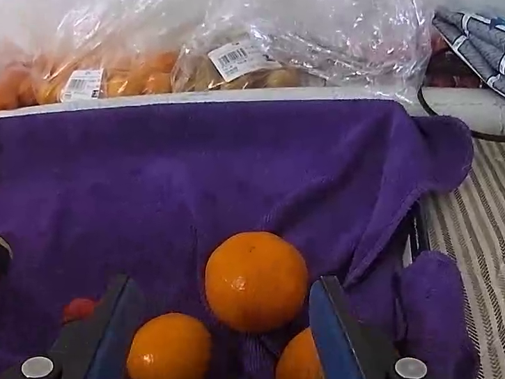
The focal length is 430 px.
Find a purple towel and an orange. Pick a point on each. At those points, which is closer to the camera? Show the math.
Purple towel: at (101, 194), depth ≈ 27.9 cm
Orange: at (255, 275), depth ≈ 16.1 cm
Comparison: 16.1 < 27.9
Answer: orange
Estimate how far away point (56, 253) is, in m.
0.240
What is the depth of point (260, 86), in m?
0.336
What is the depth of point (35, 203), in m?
0.286
